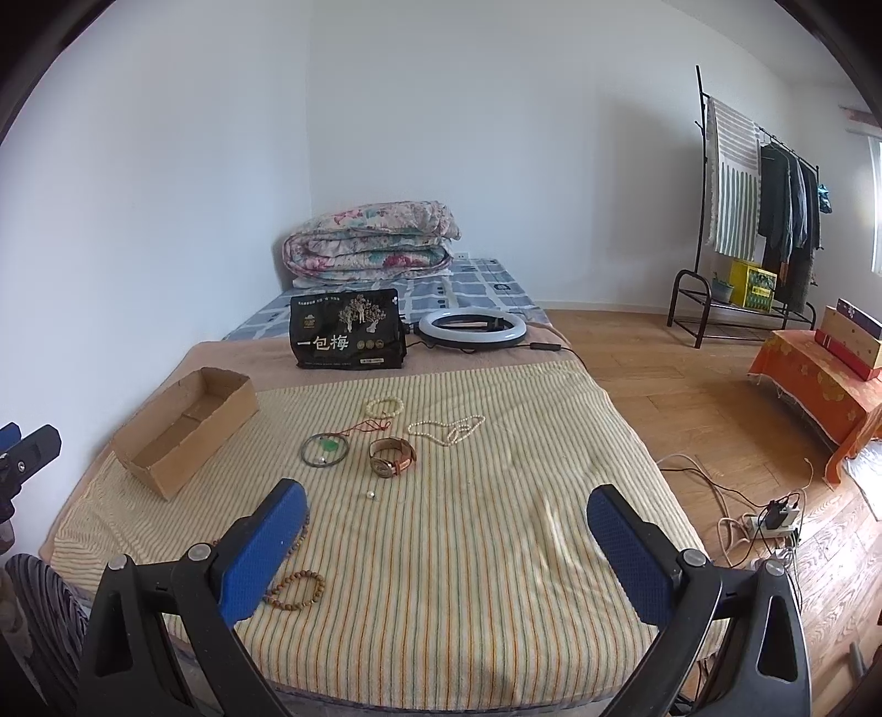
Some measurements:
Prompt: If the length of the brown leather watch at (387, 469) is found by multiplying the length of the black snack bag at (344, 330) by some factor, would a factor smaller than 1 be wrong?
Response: no

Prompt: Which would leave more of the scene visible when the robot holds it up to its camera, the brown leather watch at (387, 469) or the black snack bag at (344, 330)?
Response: the brown leather watch

